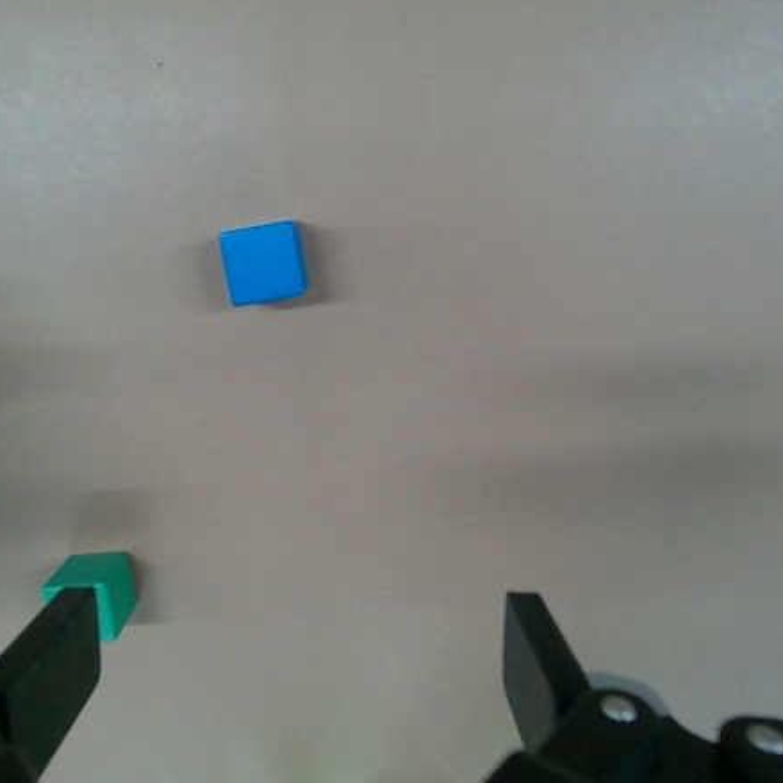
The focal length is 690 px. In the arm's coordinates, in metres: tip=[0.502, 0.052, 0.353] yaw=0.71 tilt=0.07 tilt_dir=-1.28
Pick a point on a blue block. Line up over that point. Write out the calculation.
Blue block: at (264, 257)
Going straight down, the gripper lands at: (348, 351)
Gap right in the image ≈ -0.052 m
Gap up in the image ≈ 0.073 m
Image right, in the arm's axes = (cos(yaw), sin(yaw)) = (cos(0.71), sin(0.71)) = (0.758, 0.652)
Image up, in the arm's axes = (-sin(yaw), cos(yaw)) = (-0.652, 0.758)
Move = gap right × image right + gap up × image up = -0.052 × (0.758, 0.652) + 0.073 × (-0.652, 0.758) = (-0.087, 0.021) m
New position = tip + move = (0.502, 0.052) + (-0.087, 0.021) = (0.415, 0.073) m
Distance to move = √((-0.087)² + 0.021²) = 0.089 m
Lined up to begin with (within 0.02 m)? 0.089 ≥ 0.02, so no
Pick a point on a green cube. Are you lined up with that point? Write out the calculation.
Green cube: at (106, 573)
Going straight down, the gripper lands at: (348, 351)
Gap right in the image ≈ -0.187 m
Gap up in the image ≈ -0.167 m
Image right, in the arm's axes = (cos(yaw), sin(yaw)) = (cos(0.71), sin(0.71)) = (0.758, 0.652)
Image up, in the arm's axes = (-sin(yaw), cos(yaw)) = (-0.652, 0.758)
Move = gap right × image right + gap up × image up = -0.187 × (0.758, 0.652) + (-0.167) × (-0.652, 0.758) = (-0.033, -0.249) m
New position = tip + move = (0.502, 0.052) + (-0.033, -0.249) = (0.469, -0.197) m
Distance to move = √((-0.033)² + (-0.249)²) = 0.251 m
Lined up (within 0.02 m)? 0.251 ≥ 0.02, so no
